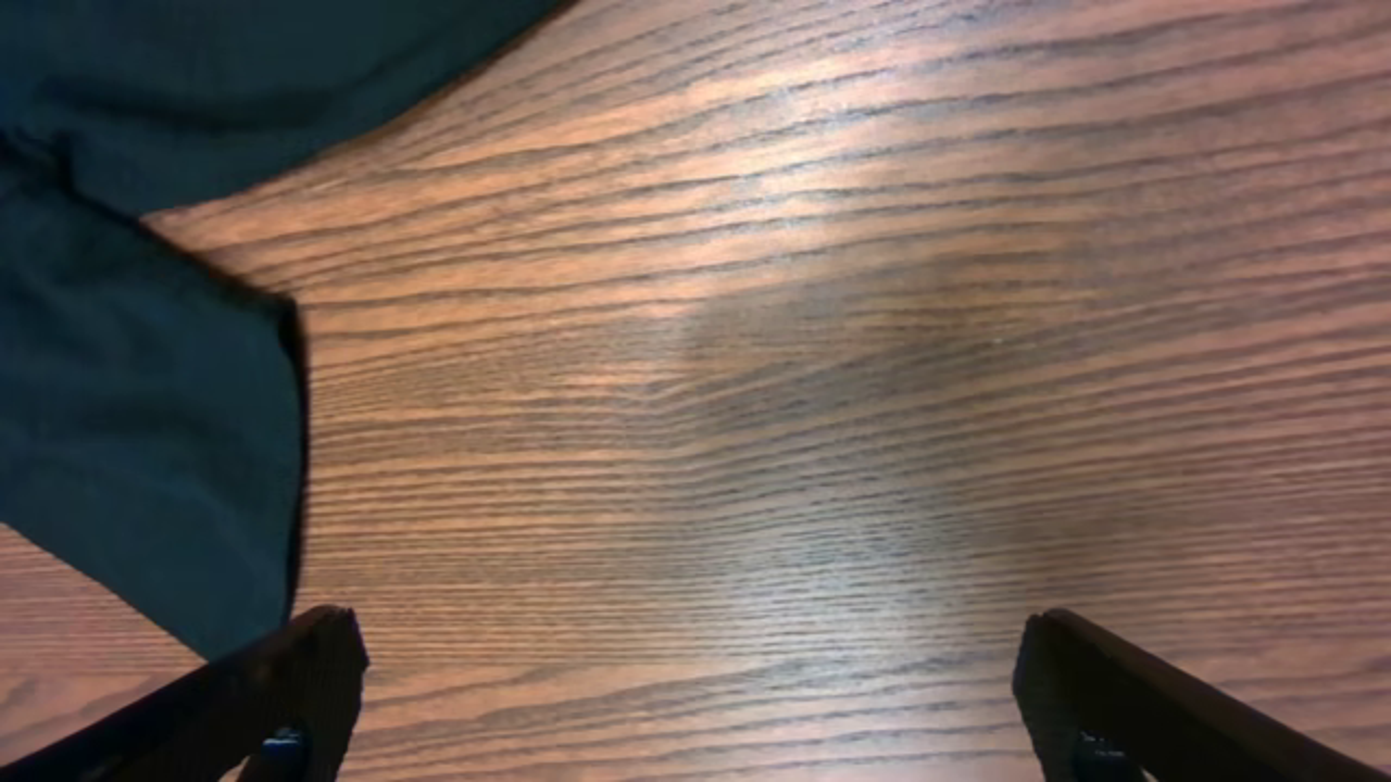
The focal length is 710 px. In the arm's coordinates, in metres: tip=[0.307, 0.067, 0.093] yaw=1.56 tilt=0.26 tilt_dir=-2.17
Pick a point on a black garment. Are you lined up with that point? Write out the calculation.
Black garment: pixel (170, 96)
Where the gripper would land: (774, 412)
Error right in the picture ≈ -0.184 m
Error up in the picture ≈ 0.085 m
Picture right, in the arm's axes = (cos(yaw), sin(yaw)) = (cos(1.56), sin(1.56)) = (0.011, 1.000)
Picture up, in the arm's axes = (-sin(yaw), cos(yaw)) = (-1.000, 0.011)
Move = error right × picture right + error up × picture up = -0.184 × (0.011, 1.000) + 0.085 × (-1.000, 0.011) = (-0.087, -0.183) m
New position = tip + move = (0.307, 0.067) + (-0.087, -0.183) = (0.220, -0.116) m
Distance to move = √((-0.087)² + (-0.183)²) = 0.203 m
Lined up (within 0.02 m)? 0.203 ≥ 0.02, so no
